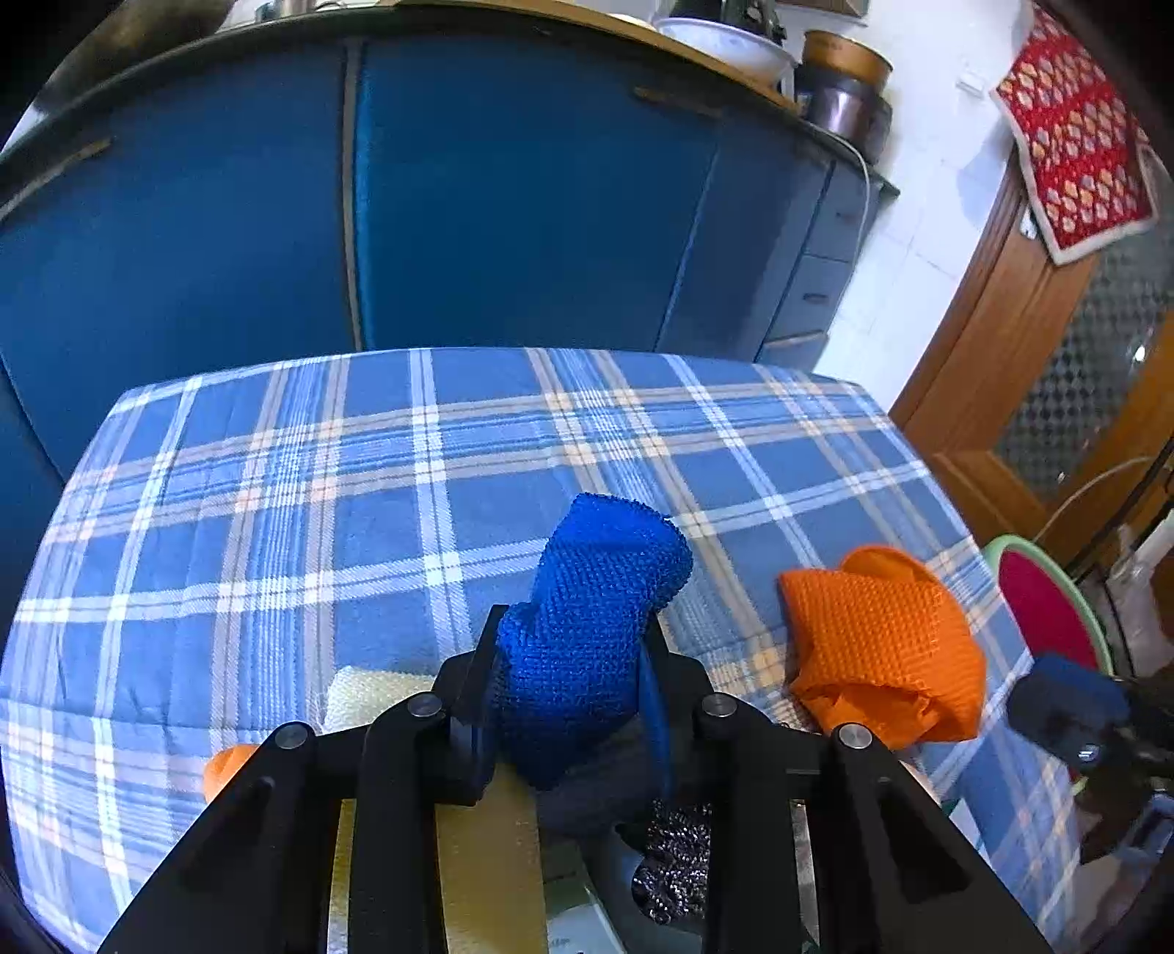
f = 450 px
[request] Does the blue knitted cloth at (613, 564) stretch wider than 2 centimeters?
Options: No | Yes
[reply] Yes
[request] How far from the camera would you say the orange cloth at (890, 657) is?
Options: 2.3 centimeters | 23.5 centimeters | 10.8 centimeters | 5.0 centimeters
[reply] 10.8 centimeters
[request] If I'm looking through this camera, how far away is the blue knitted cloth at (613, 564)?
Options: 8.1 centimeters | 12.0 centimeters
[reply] 12.0 centimeters
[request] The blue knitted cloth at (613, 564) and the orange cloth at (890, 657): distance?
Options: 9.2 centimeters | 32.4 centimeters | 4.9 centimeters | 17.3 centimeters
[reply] 9.2 centimeters
